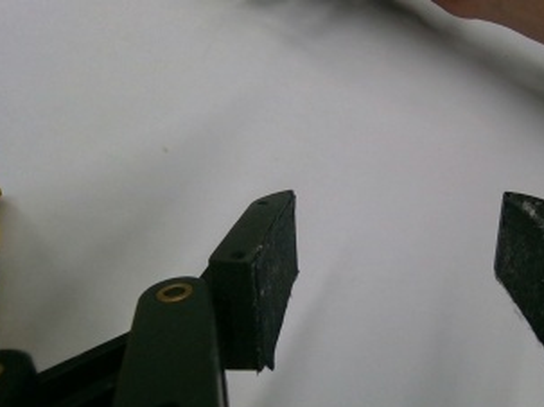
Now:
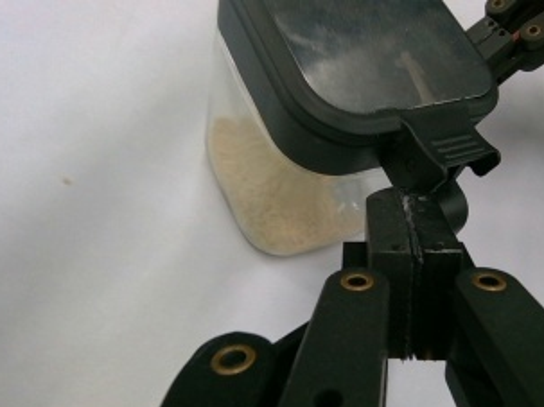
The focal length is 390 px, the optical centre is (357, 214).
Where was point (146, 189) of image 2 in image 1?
[220, 159]
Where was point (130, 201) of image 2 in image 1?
[209, 166]
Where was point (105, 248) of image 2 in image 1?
[190, 197]
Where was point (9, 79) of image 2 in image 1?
[132, 77]
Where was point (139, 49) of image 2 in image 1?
[220, 58]
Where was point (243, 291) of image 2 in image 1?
hidden
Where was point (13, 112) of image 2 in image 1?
[134, 99]
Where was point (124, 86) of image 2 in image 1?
[208, 85]
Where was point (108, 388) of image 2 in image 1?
hidden
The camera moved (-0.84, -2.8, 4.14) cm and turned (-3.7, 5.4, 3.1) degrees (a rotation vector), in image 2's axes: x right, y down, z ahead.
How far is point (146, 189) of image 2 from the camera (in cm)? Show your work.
In image 1: (220, 159)
Lens distortion: small
With the camera's turn undone = (220, 159) rotated by (3.7, -5.4, -3.1) degrees = (172, 139)
Parallax in y = 139 - 189 = -50 px
Pixels from centre = 139 - 214 = -75 px
Depth = (focal length · move down - pixels from centre · move ahead) / parallax = (390 · (-2.8) - (-75) · 4.14) / (-50) = (-1092 - (-310.5)) / (-50) = -781.5 / (-50) = 15.6 cm
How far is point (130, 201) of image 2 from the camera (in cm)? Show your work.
In image 1: (209, 166)
Lens distortion: small
With the camera's turn undone = (209, 166) rotated by (3.7, -5.4, -3.1) degrees = (160, 147)
Parallax in y = 147 - 201 = -54 px
Pixels from centre = 147 - 214 = -67 px
Depth = (focal length · move down - pixels from centre · move ahead) / parallax = (390 · (-2.8) - (-67) · 4.14) / (-54) = (-1092 - (-277.38)) / (-54) = -814.62 / (-54) = 15.1 cm
